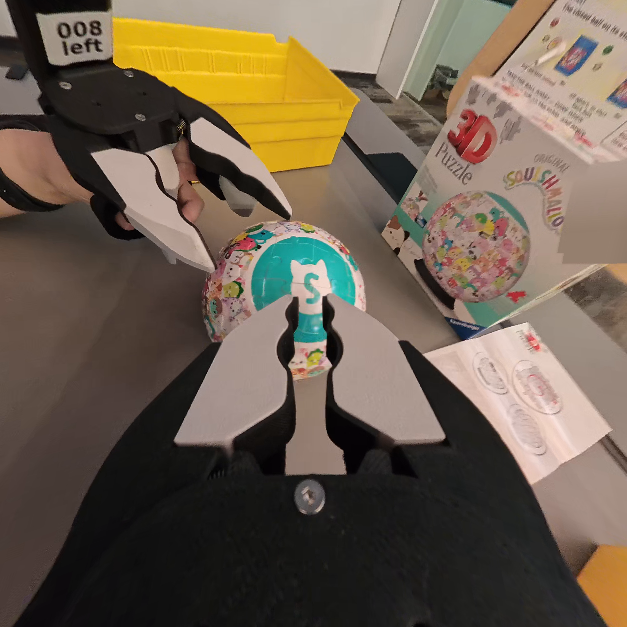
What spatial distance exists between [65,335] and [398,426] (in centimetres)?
29.0

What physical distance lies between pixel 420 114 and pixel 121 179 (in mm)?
3507

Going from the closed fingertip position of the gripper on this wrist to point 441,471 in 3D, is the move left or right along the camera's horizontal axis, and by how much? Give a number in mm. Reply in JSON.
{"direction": "right", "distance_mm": 29}

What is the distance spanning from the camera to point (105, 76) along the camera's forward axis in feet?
0.555

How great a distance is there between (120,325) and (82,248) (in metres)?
0.106

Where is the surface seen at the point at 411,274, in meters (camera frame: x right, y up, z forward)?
(0.139, 0.055, 0.371)

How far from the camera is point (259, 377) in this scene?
0.266 ft

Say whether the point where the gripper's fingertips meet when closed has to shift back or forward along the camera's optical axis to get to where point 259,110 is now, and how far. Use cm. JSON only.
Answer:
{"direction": "forward", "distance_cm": 17.4}

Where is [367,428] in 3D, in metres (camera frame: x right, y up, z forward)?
(0.014, -0.029, 0.067)

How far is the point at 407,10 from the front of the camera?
2.429 meters

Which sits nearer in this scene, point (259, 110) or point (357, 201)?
point (259, 110)

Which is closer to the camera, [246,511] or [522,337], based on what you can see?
[246,511]

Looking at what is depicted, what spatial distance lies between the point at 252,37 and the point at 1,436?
591mm

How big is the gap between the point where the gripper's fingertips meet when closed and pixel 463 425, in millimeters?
94

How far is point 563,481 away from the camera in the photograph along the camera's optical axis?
26.7cm

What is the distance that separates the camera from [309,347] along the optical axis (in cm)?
16.6

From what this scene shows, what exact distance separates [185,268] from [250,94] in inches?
15.37

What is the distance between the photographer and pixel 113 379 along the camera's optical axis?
22.2cm

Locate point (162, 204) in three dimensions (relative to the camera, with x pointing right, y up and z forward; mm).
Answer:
(-88, 63, 153)

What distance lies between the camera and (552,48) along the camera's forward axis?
27.5 centimetres

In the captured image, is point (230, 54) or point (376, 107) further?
point (376, 107)

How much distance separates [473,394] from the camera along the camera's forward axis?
292 millimetres

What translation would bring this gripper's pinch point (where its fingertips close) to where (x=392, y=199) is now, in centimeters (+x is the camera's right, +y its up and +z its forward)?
(13.7, 19.0, 30.9)

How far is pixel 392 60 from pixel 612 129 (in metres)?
3.472

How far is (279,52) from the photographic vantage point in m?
0.451

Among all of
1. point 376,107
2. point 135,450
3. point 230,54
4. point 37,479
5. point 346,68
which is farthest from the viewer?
point 346,68

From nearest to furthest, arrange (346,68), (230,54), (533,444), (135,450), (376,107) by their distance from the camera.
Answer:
(135,450)
(533,444)
(230,54)
(376,107)
(346,68)
